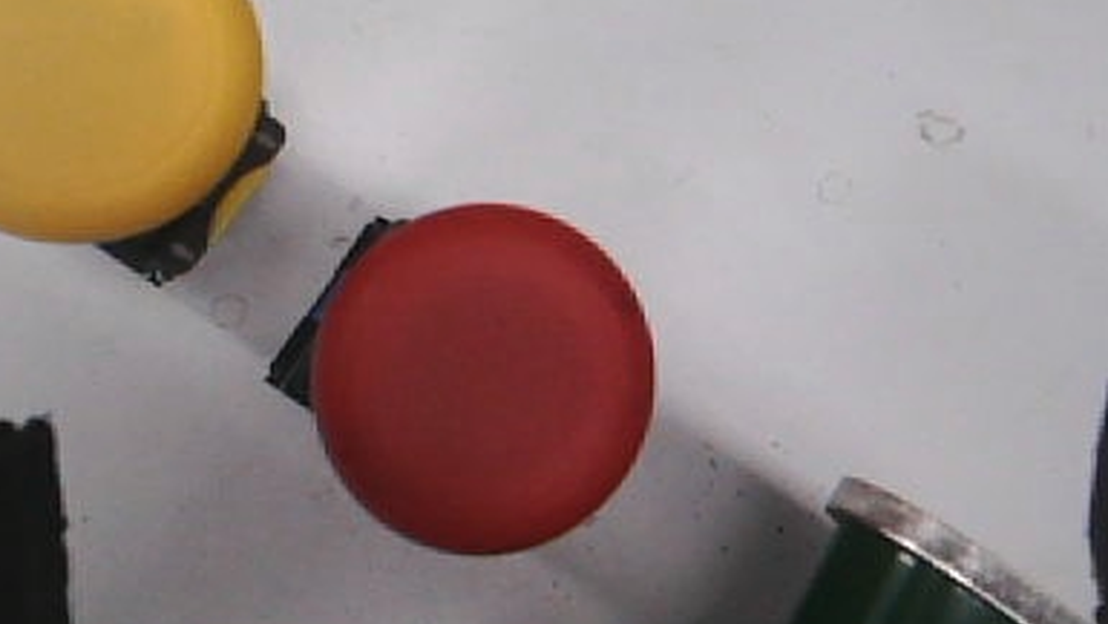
If the wrist turned the camera away from the yellow button at x=73, y=44, would it be turning left or right?
right

If the image were rotated 90 degrees clockwise, would the red button at x=482, y=355 be below or above the yellow button at x=73, y=44?
below

